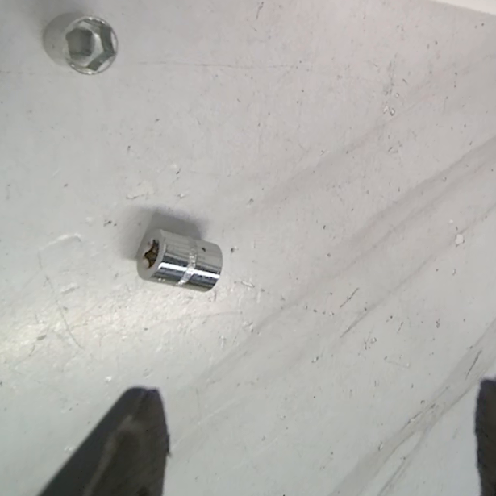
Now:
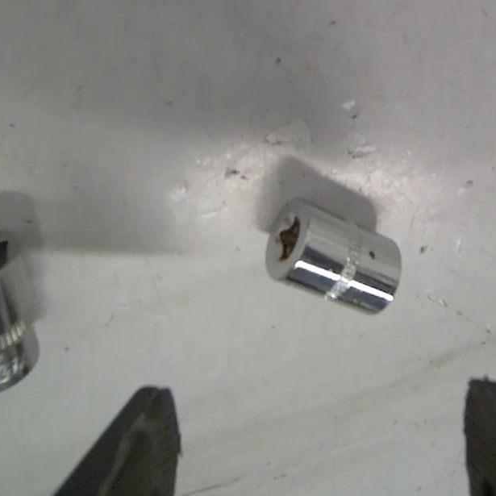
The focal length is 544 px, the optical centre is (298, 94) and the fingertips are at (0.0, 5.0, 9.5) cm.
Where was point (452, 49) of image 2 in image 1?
[225, 124]
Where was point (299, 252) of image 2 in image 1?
[160, 259]
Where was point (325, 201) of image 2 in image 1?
[170, 227]
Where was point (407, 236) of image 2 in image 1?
[221, 242]
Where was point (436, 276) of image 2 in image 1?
[243, 266]
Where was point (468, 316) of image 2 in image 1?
[268, 291]
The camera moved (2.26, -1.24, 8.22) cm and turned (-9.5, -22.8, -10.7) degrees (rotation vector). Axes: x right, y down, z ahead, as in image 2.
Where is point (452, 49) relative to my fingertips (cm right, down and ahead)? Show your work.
Same point in image 1: (225, 124)
Lens distortion: small, but non-square pixels can throw off triangulation
Depth ≈ 11.5 cm
Right of the camera = (x - centre x) × depth / focal length = (452 - 298) × 11.5 / 544 = 3.3 cm
Down from the camera = (y - centre y) × depth / focal length = (49 - 94) × 11.5 / 544 = -1.0 cm
Offset = (right, down, depth) - fingertips = (3.3, -1.0, 11.5) - (0.0, 5.0, 9.5) = (3.3, -6.0, 2.0) cm
Between the fingers? no
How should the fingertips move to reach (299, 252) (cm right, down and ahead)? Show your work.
Same point in image 1: (160, 259)
Lens distortion: small
With the camera's turn undone = (160, 259) rotated by (9.5, 22.8, 10.7) degrees = (362, 154)
Disparity in y = 154 - 252 = -98 px
Pixels from centre = 154 - 94 = 60 px
Depth = (focal length × move down - pixels from centre × move ahead) / disparity = (544 × (-1.24) - 60 × 8.22) / (-98) = (-674.56 - 493.2) / (-98) = -1167.76 / (-98) = 11.9 cm
Right of the camera ≈ 0.0 cm
Down from the camera ≈ 3.2 cm
Offset = (right, down, depth) - fingertips = (0.0, 3.2, 11.9) - (0.0, 5.0, 9.5) = (0.0, -1.8, 2.4) cm
Between the fingers? no
